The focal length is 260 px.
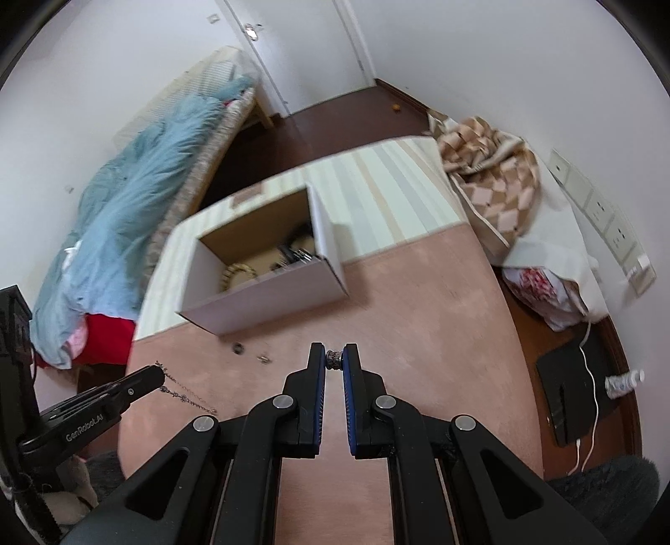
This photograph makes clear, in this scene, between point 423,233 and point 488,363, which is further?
point 423,233

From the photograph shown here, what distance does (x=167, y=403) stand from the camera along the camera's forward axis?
0.275m

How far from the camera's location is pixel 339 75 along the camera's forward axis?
5.723ft

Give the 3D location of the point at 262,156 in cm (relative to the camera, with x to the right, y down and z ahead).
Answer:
(-50.5, -91.7, 163.6)

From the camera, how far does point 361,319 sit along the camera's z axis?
25.2 cm

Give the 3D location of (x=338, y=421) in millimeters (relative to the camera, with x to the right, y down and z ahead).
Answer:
(5, 120, 206)

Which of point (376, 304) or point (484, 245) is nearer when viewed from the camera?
point (376, 304)

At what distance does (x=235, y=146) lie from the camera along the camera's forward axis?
2.022 metres

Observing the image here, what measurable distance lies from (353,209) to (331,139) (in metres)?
1.359

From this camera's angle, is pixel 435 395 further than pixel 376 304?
No

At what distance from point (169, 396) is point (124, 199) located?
543mm

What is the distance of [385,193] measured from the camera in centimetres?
33.6

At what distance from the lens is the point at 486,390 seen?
17.5 centimetres

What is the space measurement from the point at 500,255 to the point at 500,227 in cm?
7.6

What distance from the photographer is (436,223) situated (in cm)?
28.1

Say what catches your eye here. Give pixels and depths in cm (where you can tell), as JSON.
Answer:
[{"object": "checked blanket", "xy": [494, 176], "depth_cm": 58.6}, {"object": "white cable", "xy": [594, 394]}, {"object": "thin chain", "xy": [184, 399]}, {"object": "small bottle", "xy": [624, 382]}]

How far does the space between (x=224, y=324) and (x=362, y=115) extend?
5.844ft

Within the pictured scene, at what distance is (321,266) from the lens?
0.734 ft
